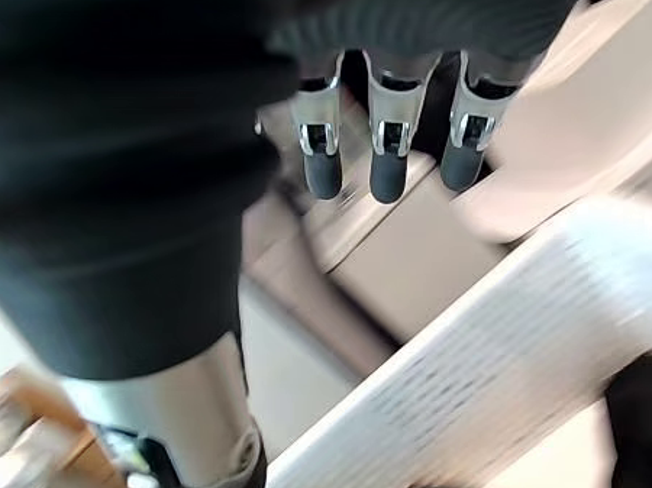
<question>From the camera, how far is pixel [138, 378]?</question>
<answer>8 cm</answer>
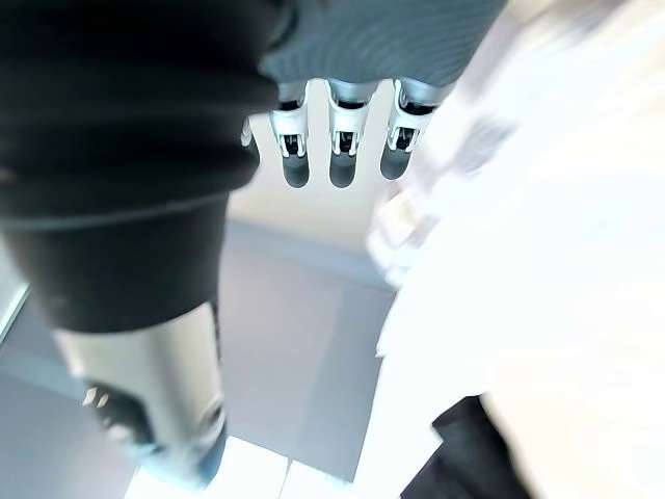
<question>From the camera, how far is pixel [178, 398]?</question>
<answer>6 cm</answer>
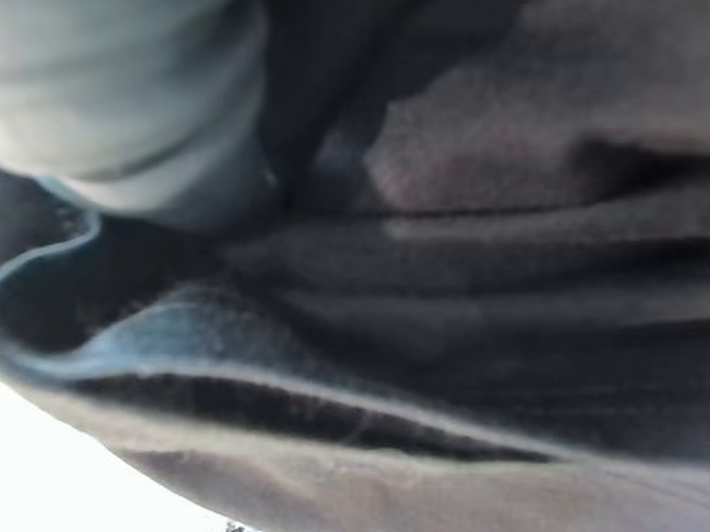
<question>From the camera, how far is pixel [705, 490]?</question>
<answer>6 cm</answer>
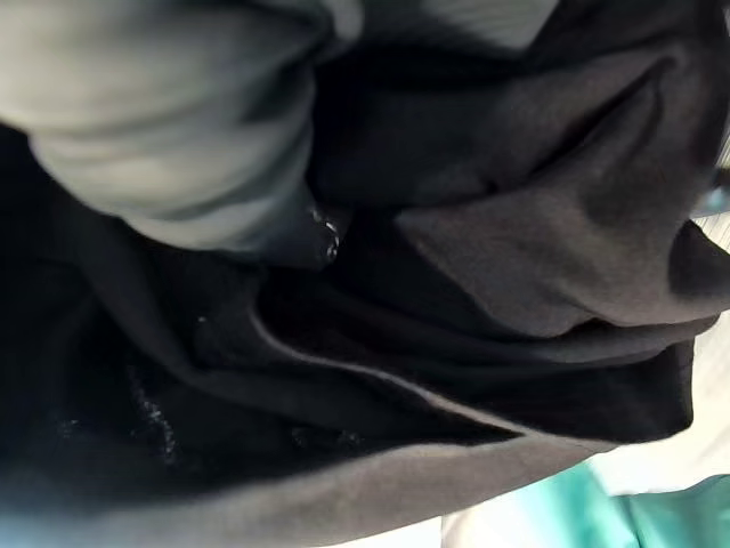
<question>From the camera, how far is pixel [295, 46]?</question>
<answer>5 cm</answer>
